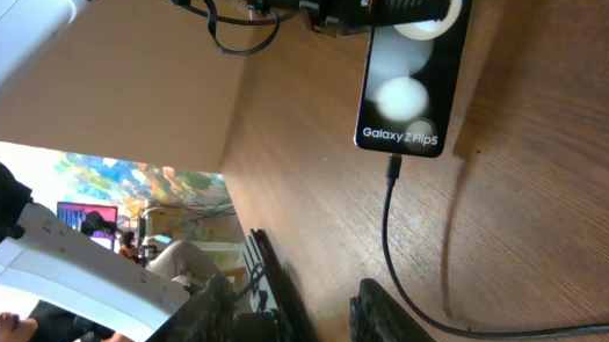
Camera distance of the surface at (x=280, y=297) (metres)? 0.526 m
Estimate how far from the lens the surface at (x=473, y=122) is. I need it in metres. 0.294 m
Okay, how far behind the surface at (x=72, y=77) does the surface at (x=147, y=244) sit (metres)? 1.446 m
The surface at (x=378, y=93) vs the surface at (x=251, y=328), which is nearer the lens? the surface at (x=378, y=93)
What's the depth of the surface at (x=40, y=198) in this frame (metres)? 2.376 m
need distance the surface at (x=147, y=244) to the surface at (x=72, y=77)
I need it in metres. 1.635 m
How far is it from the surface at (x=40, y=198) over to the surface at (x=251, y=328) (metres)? 2.520 m
